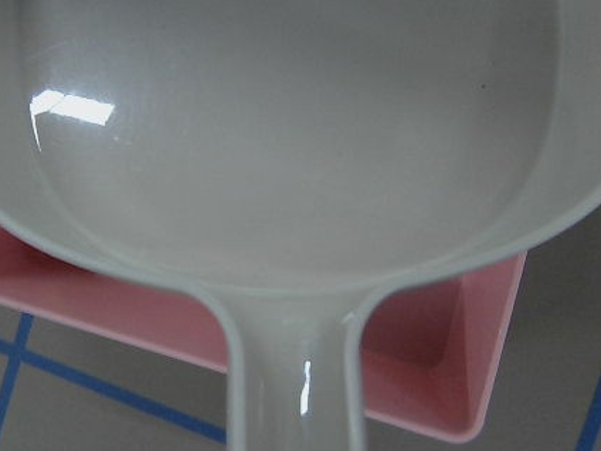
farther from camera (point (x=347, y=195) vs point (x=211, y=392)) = point (x=211, y=392)
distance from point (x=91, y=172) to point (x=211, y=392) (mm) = 289
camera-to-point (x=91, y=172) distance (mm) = 222
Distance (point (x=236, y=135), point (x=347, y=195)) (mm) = 44
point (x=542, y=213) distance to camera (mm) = 195
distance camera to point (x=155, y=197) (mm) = 221
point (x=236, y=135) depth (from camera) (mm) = 228
